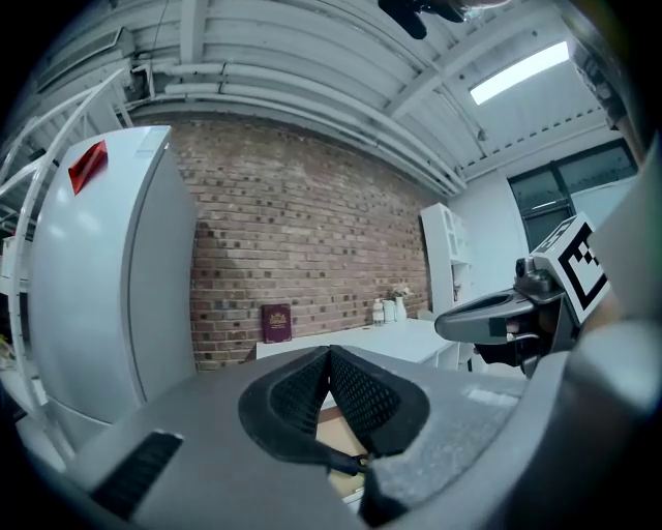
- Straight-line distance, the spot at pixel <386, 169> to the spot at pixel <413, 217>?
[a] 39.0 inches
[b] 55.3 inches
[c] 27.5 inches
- [c] 27.5 inches
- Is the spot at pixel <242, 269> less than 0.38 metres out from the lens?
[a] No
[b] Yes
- [a] No
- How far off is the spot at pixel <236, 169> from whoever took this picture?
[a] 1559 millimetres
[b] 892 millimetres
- [b] 892 millimetres
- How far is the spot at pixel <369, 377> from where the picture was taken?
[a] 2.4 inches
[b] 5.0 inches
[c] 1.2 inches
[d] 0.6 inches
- [a] 2.4 inches
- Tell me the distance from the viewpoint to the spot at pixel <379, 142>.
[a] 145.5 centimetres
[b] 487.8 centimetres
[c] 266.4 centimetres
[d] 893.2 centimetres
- [a] 145.5 centimetres
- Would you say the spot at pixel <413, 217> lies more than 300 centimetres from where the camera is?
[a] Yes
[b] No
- [b] No
